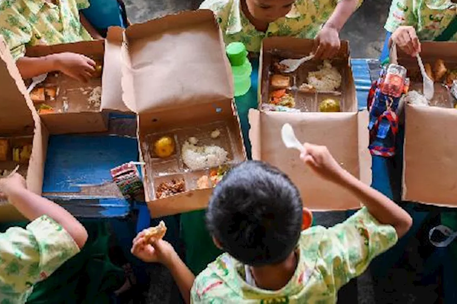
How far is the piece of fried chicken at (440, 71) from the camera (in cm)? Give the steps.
Edge pixels: (439, 59), (439, 81)
Real size parallel to the image plane ≈ 7.9 cm
Size in pixels = 81 - 59 = 22 px
Focal length ≈ 540 px
Distance = focal length × real size / size in pixels = 540 × 7.9 / 22 = 193.9 cm
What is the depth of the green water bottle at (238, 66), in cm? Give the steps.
Edge pixels: (234, 41), (244, 95)
Real size parallel to the image plane ≈ 18.1 cm
Size in pixels = √((244 - 234)² + (95 - 41)²) = 55 px
Distance = focal length × real size / size in pixels = 540 × 18.1 / 55 = 177.7 cm
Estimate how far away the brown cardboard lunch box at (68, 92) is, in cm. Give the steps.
Edge pixels: (69, 43), (69, 134)
Real size parallel to the image plane ≈ 31.5 cm
Size in pixels = 134 - 43 = 91 px
Distance = focal length × real size / size in pixels = 540 × 31.5 / 91 = 186.9 cm
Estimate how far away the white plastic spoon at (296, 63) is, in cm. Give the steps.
Edge pixels: (278, 64), (314, 56)
Real size parallel to the image plane ≈ 13.2 cm
Size in pixels = √((314 - 278)² + (64 - 56)²) = 37 px
Distance = focal length × real size / size in pixels = 540 × 13.2 / 37 = 192.6 cm
